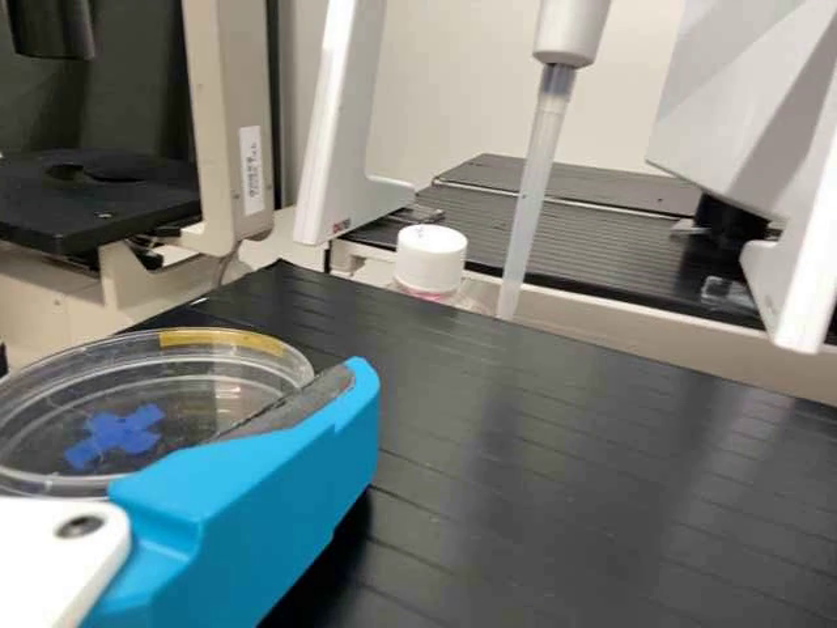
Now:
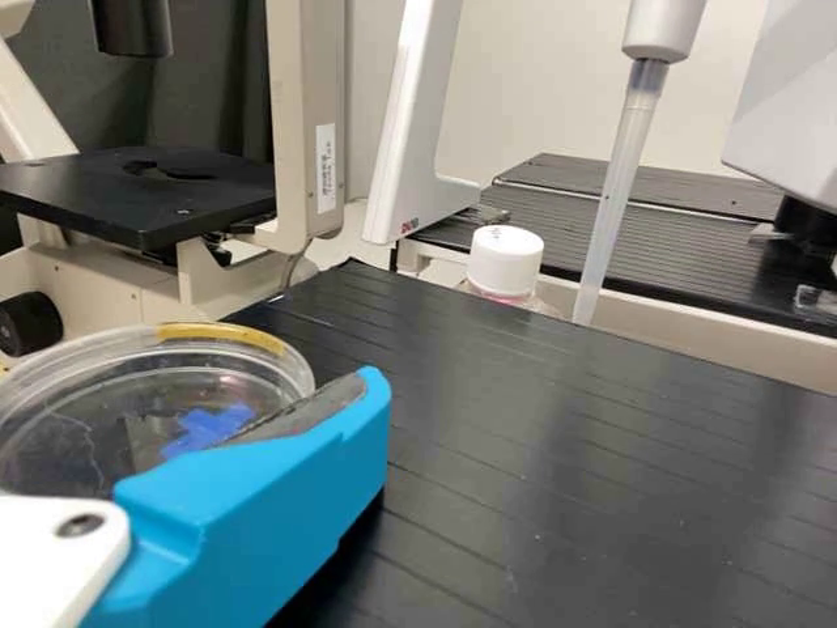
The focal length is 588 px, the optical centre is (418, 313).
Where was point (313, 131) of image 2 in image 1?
[236, 133]
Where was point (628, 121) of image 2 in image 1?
[541, 123]
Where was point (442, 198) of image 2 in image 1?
[375, 198]
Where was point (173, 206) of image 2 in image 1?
[92, 209]
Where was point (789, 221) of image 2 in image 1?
[707, 217]
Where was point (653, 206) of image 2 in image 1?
[582, 203]
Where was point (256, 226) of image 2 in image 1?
[183, 229]
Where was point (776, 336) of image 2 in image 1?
[684, 325]
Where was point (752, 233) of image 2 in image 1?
[674, 228]
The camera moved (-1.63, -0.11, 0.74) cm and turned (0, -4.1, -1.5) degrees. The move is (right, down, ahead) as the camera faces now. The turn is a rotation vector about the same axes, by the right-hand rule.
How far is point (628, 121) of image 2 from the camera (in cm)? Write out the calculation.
Match in image 1: (541, 123)
Lens distortion: small
Without the rotation = (541, 123) rotated by (0, 4.1, 1.5) degrees = (591, 123)
Parallax in x = 591 − 628 = -37 px
Pixels from centre = 591 − 418 = 173 px
Depth = (focal length × move right − pixels from centre × move ahead) / parallax = (588 × (-1.63) − 173 × 0.74) / (-37) = (-958.44 − 128.02) / (-37) = -1086.46 / (-37) = 29.4 cm
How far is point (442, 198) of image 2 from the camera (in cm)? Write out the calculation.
Match in image 1: (375, 198)
Lens distortion: small
Without the rotation = (375, 198) rotated by (0, 4.1, 1.5) degrees = (420, 198)
Parallax in x = 420 − 442 = -22 px
Pixels from centre = 420 − 418 = 2 px
Depth = (focal length × move right − pixels from centre × move ahead) / parallax = (588 × (-1.63) − 2 × 0.74) / (-22) = (-958.44 − 1.48) / (-22) = -959.92 / (-22) = 43.6 cm
